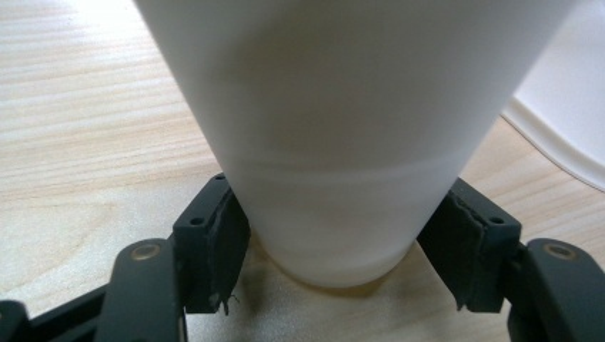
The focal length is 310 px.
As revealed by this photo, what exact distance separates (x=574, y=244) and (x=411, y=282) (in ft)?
0.22

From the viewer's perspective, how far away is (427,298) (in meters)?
0.10

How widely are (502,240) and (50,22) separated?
0.24 m

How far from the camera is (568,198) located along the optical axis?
0.410 ft

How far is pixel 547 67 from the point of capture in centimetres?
16.2

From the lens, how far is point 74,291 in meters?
0.10

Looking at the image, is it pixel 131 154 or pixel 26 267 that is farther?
pixel 131 154

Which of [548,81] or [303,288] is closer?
[303,288]

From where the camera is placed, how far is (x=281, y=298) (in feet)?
0.33

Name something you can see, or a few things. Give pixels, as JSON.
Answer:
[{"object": "cup", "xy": [343, 107]}]

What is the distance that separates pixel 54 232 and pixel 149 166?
0.127 ft

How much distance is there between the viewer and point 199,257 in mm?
66

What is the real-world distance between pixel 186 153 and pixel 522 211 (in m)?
0.14

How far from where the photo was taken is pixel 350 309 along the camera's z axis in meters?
0.10

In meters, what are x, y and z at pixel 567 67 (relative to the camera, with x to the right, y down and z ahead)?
(0.140, -0.055, 0.163)

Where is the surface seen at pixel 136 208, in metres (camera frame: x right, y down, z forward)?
(-0.062, 0.014, 0.115)

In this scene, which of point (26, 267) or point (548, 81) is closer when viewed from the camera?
point (26, 267)

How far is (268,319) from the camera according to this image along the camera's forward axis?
9.6cm
